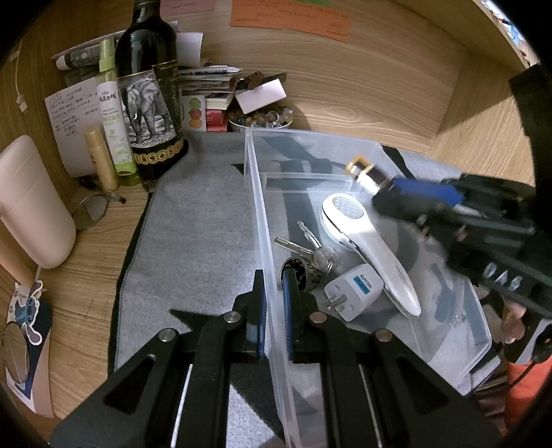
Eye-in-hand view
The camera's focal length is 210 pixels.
Give the depth of the lighter at column 367, row 174 relative to the camera.
Maybe 0.135 metres.
Which sits closer to the camera, the white plug adapter at column 355, row 285 or the green spray bottle at column 110, row 113, in this frame?
Pretty sure it's the white plug adapter.
the spot at pixel column 409, row 167 further from lens than the dark wine bottle at column 148, row 93
Reply YES or NO.
YES.
Has the grey mat at column 192, row 224 got more than 0.1 metres of space between it and the camera? Reply YES or NO.
YES.
I want to know how far the white plug adapter at column 355, row 285 is from the lighter at column 367, row 174.
About 0.079 metres, straight-line.
Along the viewing direction, how far away is the spot at pixel column 246, row 263?
I'd say 0.190 metres.
please estimate depth for the spot at pixel column 191, row 271
About 0.176 metres from the camera.
